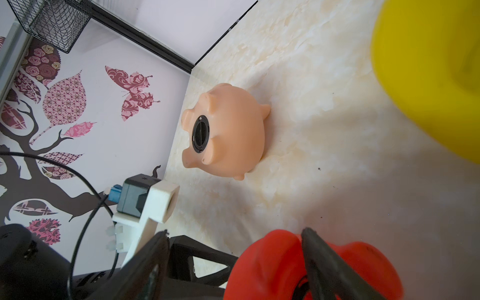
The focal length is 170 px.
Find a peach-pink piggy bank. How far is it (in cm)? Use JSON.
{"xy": [222, 124], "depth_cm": 18.6}
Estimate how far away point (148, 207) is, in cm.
15.4
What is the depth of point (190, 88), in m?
0.627
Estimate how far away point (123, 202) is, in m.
0.155
